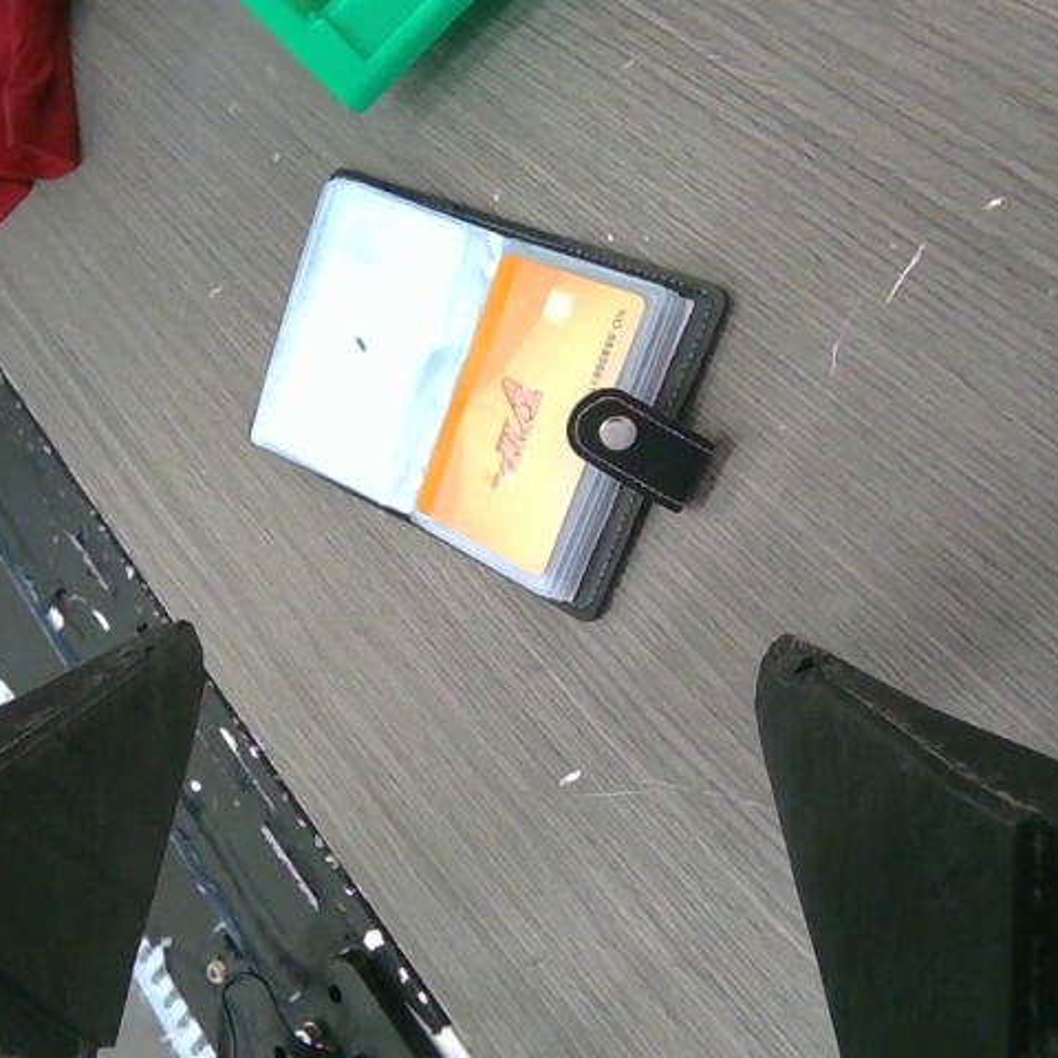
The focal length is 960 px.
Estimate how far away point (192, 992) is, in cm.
38.2
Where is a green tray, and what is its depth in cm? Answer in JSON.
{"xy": [358, 42], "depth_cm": 29.4}
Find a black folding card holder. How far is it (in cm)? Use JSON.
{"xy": [631, 439], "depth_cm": 24.5}
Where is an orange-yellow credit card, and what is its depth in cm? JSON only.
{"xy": [560, 320], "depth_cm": 28.0}
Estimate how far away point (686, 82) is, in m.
0.272
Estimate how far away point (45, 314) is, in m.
0.441
